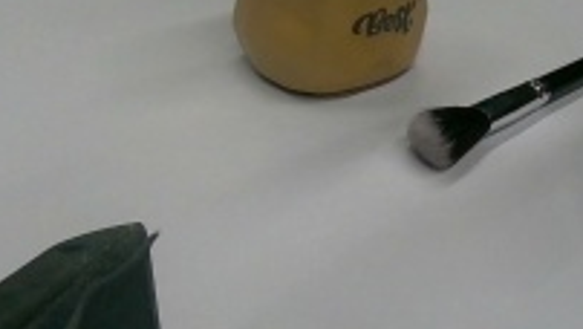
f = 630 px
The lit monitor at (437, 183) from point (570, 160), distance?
There isn't a lit monitor in this view.
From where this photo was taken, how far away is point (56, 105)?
0.261 m
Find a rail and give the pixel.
I can't tell, because I don't see any rail.
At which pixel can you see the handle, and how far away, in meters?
(561, 73), 0.274 m
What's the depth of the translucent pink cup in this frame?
I can't tell, because I don't see any translucent pink cup.
